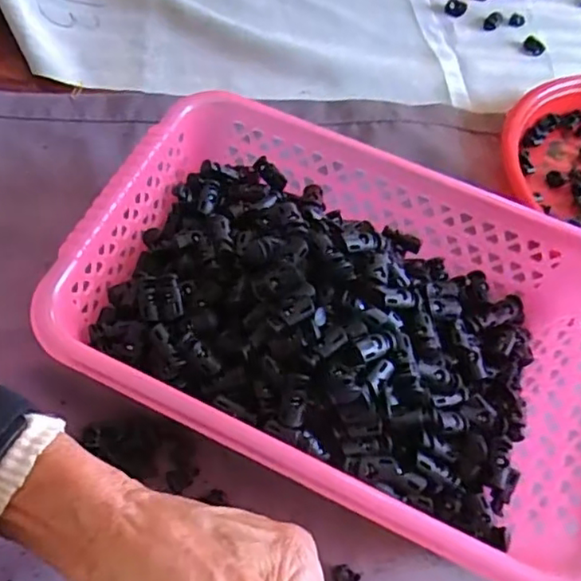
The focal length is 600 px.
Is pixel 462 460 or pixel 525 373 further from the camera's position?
pixel 525 373

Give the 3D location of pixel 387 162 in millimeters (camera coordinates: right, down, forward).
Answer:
(61, -85, 400)

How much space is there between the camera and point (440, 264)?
425 mm

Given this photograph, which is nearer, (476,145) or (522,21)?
(476,145)

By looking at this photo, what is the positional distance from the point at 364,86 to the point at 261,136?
0.548 feet

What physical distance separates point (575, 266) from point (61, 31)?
457 millimetres

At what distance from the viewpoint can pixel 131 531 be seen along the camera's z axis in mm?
214

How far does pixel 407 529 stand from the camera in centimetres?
29.5

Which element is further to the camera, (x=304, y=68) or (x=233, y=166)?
(x=304, y=68)

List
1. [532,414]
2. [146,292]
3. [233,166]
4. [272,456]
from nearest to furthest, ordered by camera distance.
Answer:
1. [272,456]
2. [146,292]
3. [532,414]
4. [233,166]

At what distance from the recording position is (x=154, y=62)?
0.522 m

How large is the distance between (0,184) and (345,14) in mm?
385

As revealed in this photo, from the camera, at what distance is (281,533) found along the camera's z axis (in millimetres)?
238

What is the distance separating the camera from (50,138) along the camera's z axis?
17.80 inches

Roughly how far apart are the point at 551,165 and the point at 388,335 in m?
0.272

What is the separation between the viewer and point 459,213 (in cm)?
41.0

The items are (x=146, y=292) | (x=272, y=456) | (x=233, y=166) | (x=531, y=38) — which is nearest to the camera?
(x=272, y=456)

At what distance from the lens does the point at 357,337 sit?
340 mm

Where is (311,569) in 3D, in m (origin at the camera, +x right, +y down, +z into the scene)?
(0.006, 0.103, 0.234)

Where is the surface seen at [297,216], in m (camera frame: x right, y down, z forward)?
(0.003, -0.046, 0.365)

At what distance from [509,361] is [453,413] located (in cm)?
6.4

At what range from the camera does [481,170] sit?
49.7cm

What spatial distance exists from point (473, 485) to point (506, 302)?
13.2 cm
